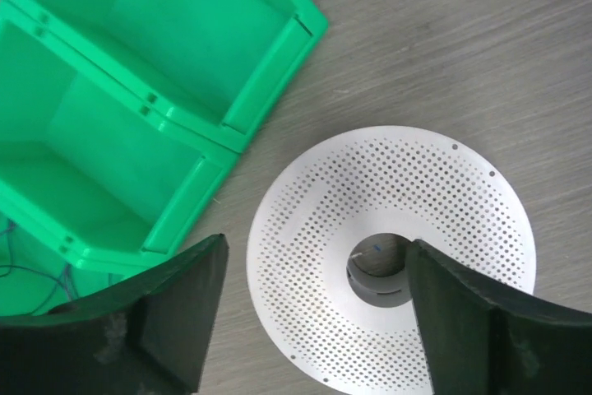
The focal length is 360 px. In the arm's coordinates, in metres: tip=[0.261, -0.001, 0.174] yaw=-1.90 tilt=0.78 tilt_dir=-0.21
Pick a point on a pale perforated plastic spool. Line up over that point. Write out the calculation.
Pale perforated plastic spool: at (390, 178)
Spot straight below the gripper: (334, 213)
Error right in the picture ≈ 0.037 m
Error up in the picture ≈ 0.023 m
Picture right, in the arm's axes = (cos(yaw), sin(yaw)) = (cos(-1.90), sin(-1.90)) = (-0.323, -0.946)
Picture up, in the arm's axes = (-sin(yaw), cos(yaw)) = (0.946, -0.323)
Move = error right * picture right + error up * picture up = 0.037 * (-0.323, -0.946) + 0.023 * (0.946, -0.323) = (0.010, -0.042) m
New position = tip + move = (0.261, -0.001) + (0.010, -0.042) = (0.271, -0.043) m
Distance to move = sqrt(0.010^2 + (-0.042)^2) = 0.043 m
Lined up before the move (within 0.02 m)? 0.043 >= 0.02, so no
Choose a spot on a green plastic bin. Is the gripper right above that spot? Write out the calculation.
Green plastic bin: at (104, 180)
Spot straight below the gripper: (334, 213)
Error right in the picture ≈ -0.220 m
Error up in the picture ≈ 0.020 m
Picture right, in the arm's axes = (cos(yaw), sin(yaw)) = (cos(-1.90), sin(-1.90)) = (-0.323, -0.946)
Picture up, in the arm's axes = (-sin(yaw), cos(yaw)) = (0.946, -0.323)
Move = error right * picture right + error up * picture up = -0.220 * (-0.323, -0.946) + 0.020 * (0.946, -0.323) = (0.090, 0.202) m
New position = tip + move = (0.261, -0.001) + (0.090, 0.202) = (0.351, 0.201) m
Distance to move = sqrt(0.090^2 + 0.202^2) = 0.221 m
Lined up (within 0.02 m)? 0.221 >= 0.02, so no
